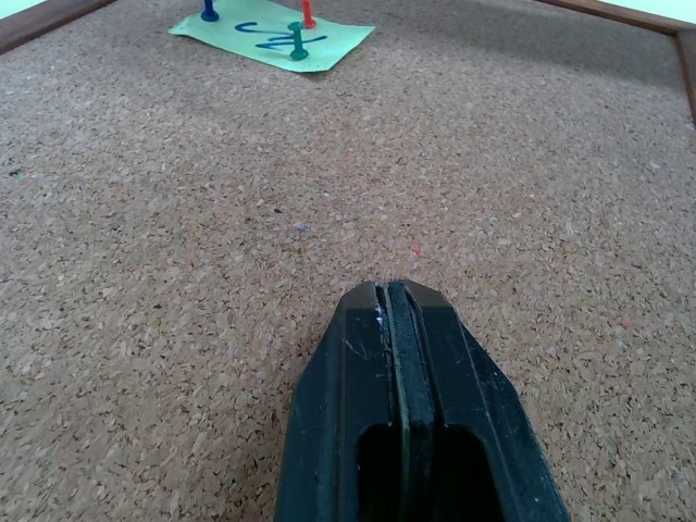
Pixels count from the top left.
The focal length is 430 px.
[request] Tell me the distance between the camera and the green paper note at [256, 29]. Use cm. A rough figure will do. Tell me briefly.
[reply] Roughly 19 centimetres.
